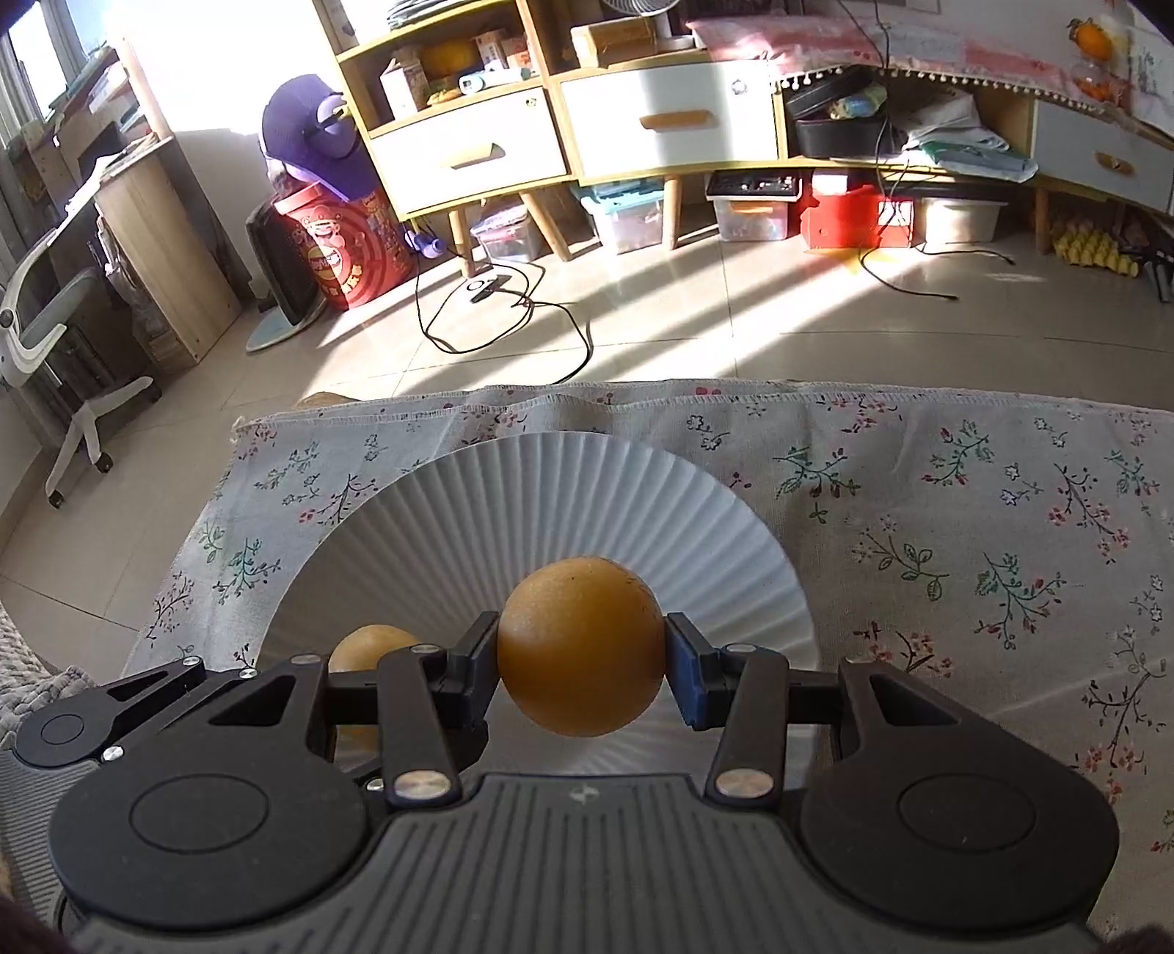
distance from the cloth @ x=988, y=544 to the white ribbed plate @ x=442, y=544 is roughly 0.184 m
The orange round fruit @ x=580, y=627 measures 0.034 m across.
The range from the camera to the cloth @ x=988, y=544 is 0.145 m.
